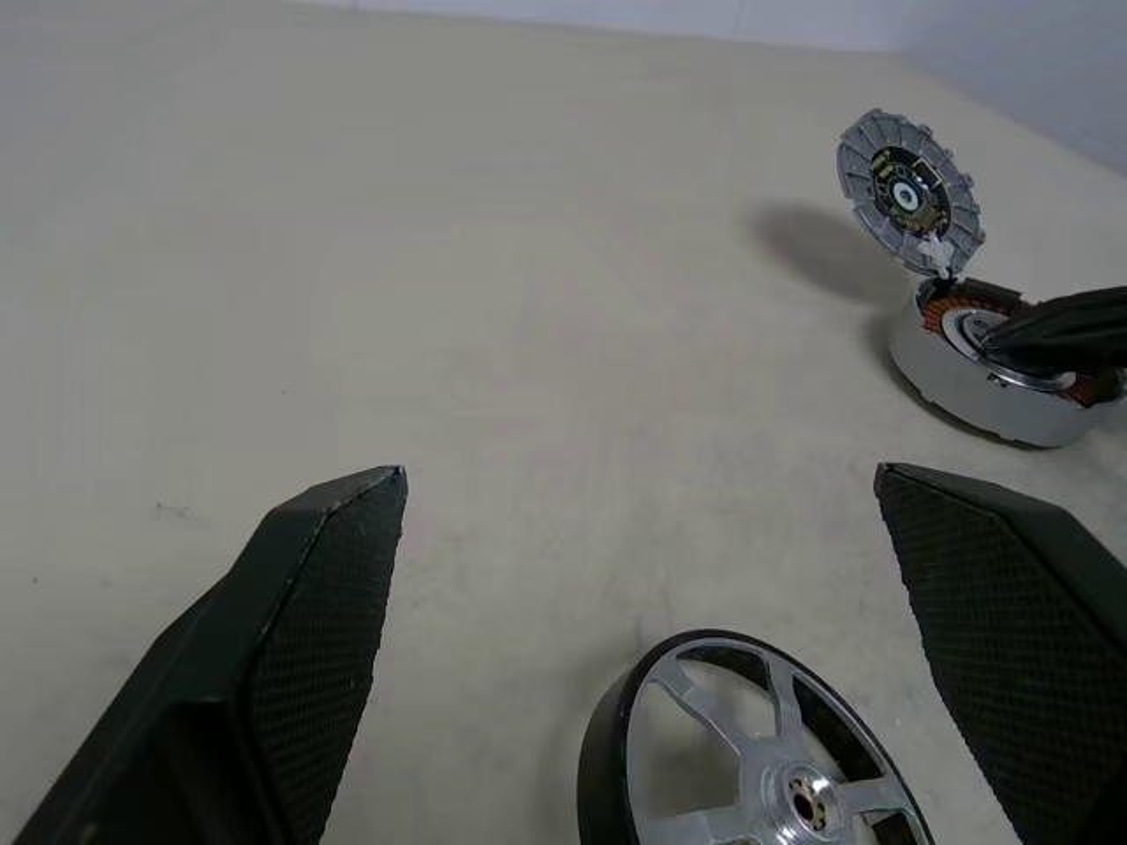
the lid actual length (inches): 3.1
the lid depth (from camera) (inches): 12.3
